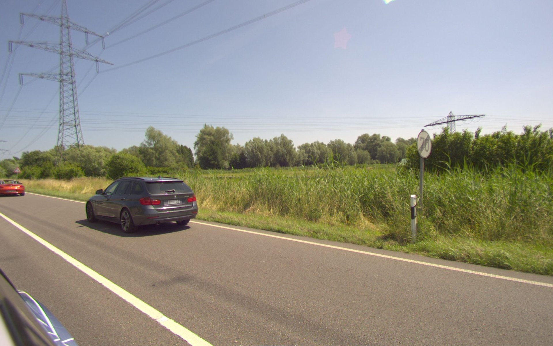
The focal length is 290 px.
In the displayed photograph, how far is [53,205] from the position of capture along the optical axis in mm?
15597

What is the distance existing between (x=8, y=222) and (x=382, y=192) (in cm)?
1234

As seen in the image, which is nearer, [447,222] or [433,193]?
[447,222]

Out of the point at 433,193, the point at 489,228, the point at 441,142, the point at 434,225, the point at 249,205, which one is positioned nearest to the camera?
the point at 434,225

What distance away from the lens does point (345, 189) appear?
9.56 meters

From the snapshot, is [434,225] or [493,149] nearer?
[434,225]

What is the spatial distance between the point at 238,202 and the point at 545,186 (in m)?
8.98

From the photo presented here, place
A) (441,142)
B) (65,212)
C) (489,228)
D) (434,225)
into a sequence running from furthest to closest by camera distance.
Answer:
(441,142), (65,212), (489,228), (434,225)

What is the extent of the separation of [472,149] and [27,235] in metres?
17.0

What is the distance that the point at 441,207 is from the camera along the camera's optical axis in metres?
8.03

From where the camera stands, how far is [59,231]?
779 centimetres

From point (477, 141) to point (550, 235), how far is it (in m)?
8.76

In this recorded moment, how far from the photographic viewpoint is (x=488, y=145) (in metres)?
12.8

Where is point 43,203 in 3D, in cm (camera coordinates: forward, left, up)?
(1691, 1347, -178)

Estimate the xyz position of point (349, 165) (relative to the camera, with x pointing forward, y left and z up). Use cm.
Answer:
(922, -247, 21)

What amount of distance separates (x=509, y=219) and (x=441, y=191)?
211 cm

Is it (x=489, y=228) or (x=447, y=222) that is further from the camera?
(x=447, y=222)

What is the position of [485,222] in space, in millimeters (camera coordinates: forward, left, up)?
(7032, -5210, -1191)

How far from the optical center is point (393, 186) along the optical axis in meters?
9.62

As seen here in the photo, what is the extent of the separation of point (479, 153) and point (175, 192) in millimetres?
13259

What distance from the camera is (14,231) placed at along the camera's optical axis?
26.1 feet

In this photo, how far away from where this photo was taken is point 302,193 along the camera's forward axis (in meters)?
10.1

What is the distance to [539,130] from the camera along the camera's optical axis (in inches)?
493
